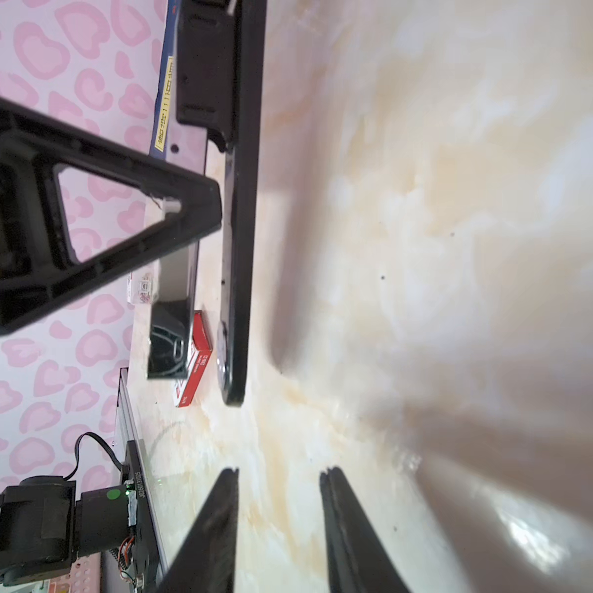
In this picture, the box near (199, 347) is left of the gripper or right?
left

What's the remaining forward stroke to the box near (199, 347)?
14.1 cm

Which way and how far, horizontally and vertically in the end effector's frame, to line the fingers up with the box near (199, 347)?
left by 5.5 cm; down by 5.3 cm

